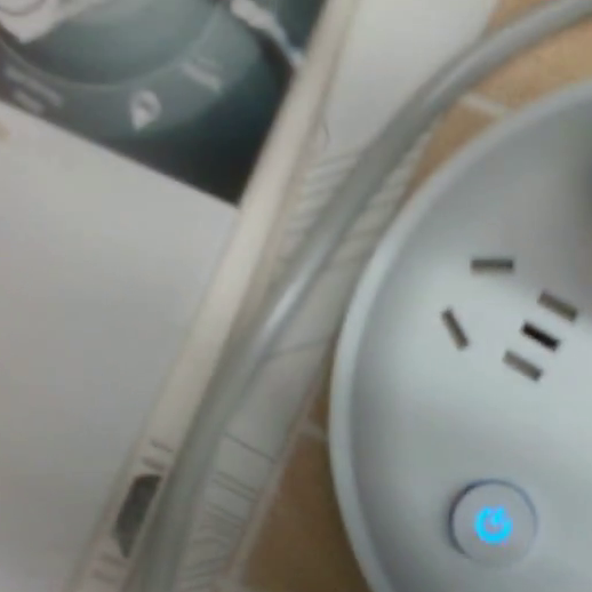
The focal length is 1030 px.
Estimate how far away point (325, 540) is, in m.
0.232
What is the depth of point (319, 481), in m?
0.230
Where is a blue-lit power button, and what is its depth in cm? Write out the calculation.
Location: (493, 516)
Endpoints: (452, 522), (536, 522)
Size in pixels = 536 - 452 = 84 px
Real size: about 1.7 cm
Depth = focal length * real size / size in pixels = 1030 * 1.7 / 84 = 20.8 cm
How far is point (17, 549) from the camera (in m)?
0.196
